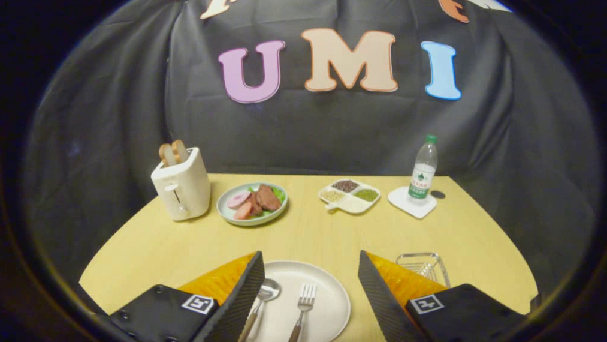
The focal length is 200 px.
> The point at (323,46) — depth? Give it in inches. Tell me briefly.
Roughly 23.5 inches from the viewpoint.
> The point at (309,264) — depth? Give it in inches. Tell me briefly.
Roughly 12.3 inches from the viewpoint.
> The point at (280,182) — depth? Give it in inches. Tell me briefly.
Roughly 28.1 inches from the viewpoint.
